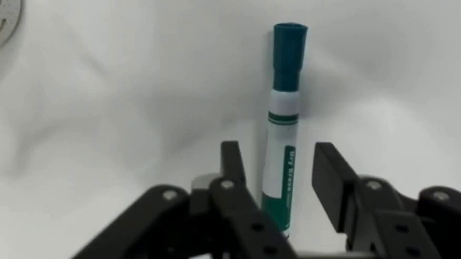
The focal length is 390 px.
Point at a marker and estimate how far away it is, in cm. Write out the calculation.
Location: (290, 32)
Edges: (268, 127), (297, 130)
Span in the image = sqrt((297 - 268)**2 + (130 - 127)**2) = 29 px
Actual span ~ 1.7 cm
Distance = focal length * actual span / span in the image = 390 * 1.7 / 29 = 22.9 cm
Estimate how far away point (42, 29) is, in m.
0.246
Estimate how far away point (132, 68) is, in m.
0.245
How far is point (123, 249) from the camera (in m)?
0.095
